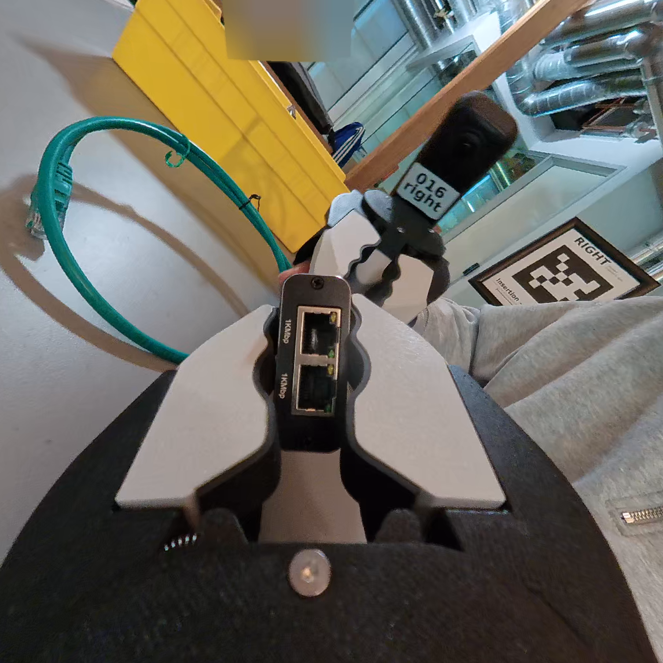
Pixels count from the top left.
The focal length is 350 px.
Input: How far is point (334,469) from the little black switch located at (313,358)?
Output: Around 15.3cm
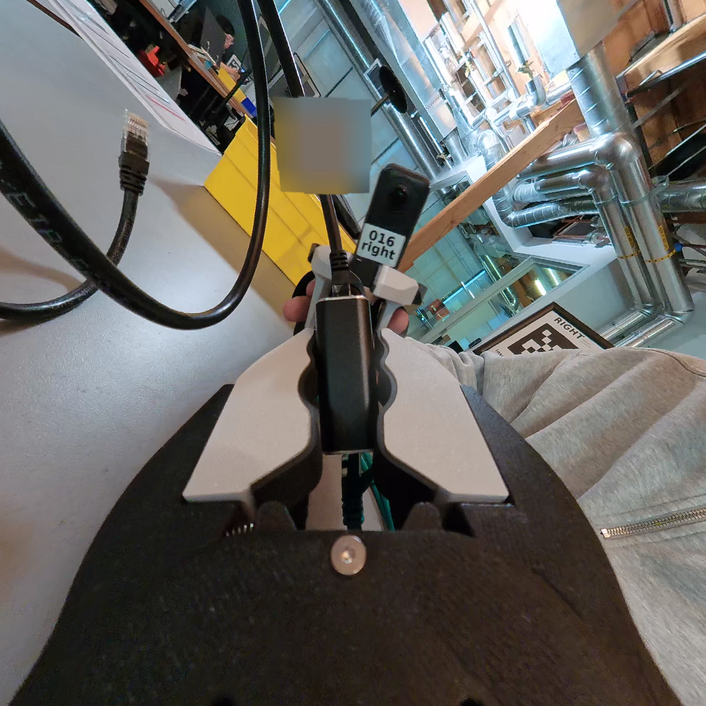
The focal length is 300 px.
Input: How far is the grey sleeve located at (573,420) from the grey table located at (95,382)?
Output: Around 42.1cm
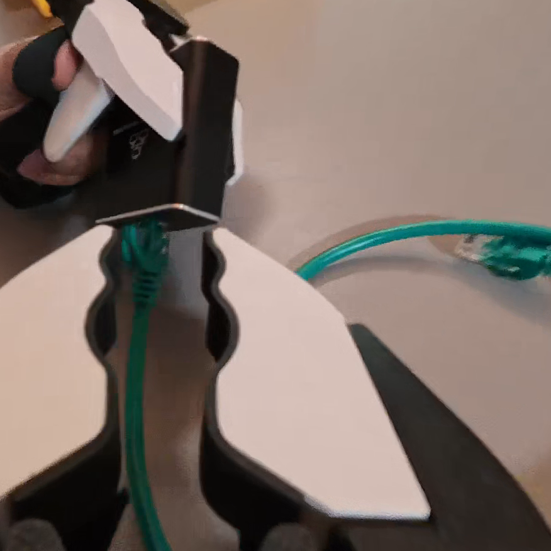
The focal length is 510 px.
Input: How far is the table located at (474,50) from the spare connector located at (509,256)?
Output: Around 16.3cm
